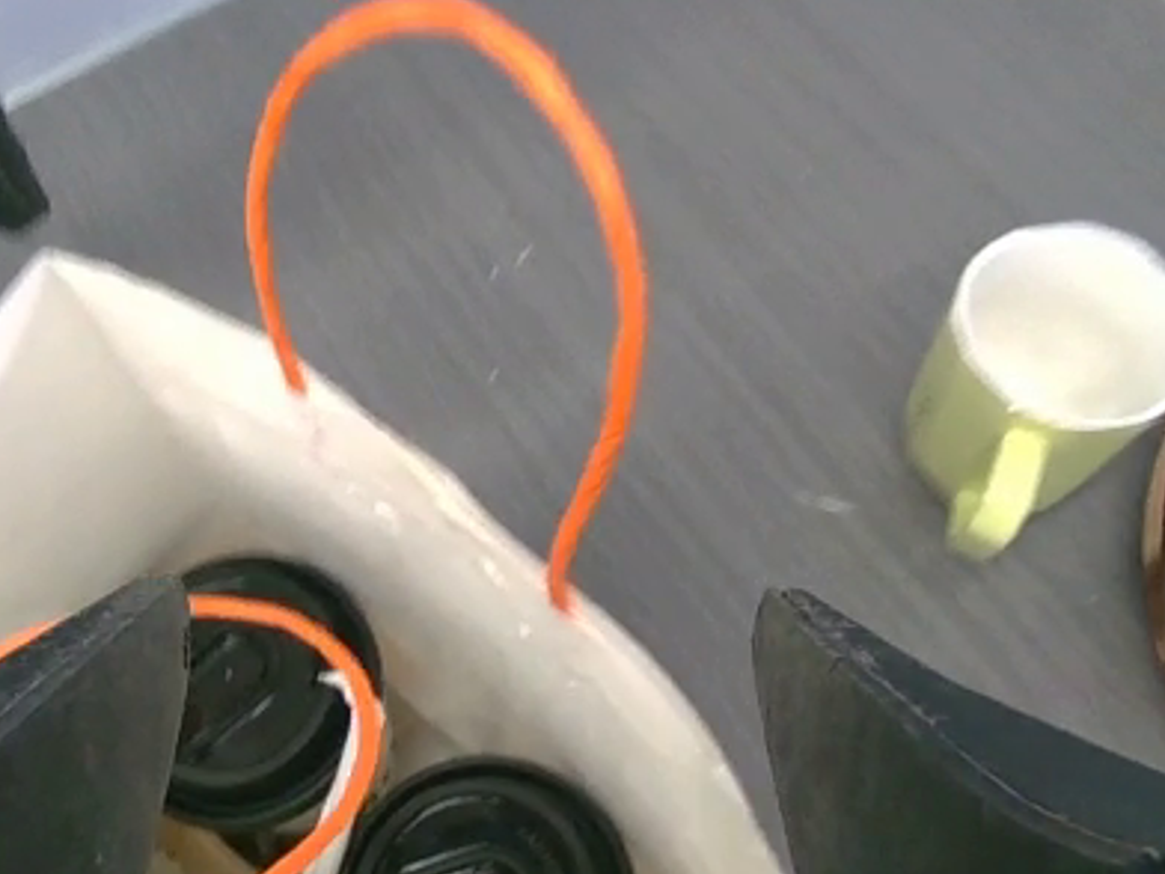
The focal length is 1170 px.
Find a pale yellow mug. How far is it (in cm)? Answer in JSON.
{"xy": [1071, 343], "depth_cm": 44.0}
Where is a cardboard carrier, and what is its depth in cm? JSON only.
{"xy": [114, 435], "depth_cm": 30.4}
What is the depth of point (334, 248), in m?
0.577
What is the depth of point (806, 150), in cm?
57.8
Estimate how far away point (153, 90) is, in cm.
62.8
